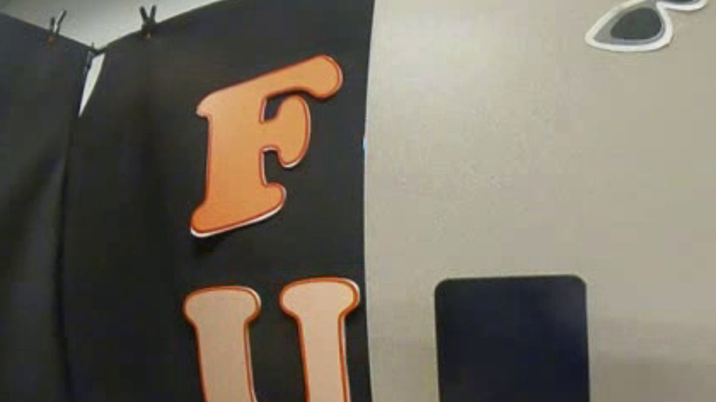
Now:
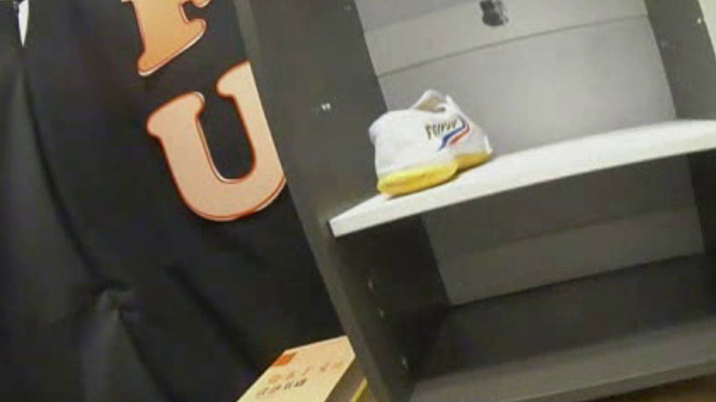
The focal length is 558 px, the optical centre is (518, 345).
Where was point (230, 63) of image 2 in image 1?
[309, 272]
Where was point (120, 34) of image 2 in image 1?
[183, 161]
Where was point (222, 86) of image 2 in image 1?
[288, 297]
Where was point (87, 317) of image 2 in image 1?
out of view
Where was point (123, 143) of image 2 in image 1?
[153, 311]
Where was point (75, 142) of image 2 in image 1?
[105, 285]
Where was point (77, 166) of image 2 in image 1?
[100, 314]
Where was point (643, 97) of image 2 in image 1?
out of view
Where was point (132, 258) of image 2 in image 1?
out of view
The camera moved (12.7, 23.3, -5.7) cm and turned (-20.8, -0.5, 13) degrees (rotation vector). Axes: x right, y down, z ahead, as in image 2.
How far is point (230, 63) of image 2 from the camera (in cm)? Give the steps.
In image 1: (309, 272)
Lens distortion: too large to triangulate
Estimated depth ≈ 69.0 cm
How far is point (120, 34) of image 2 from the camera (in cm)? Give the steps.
In image 1: (183, 161)
Lens distortion: too large to triangulate
Estimated depth ≈ 67.4 cm
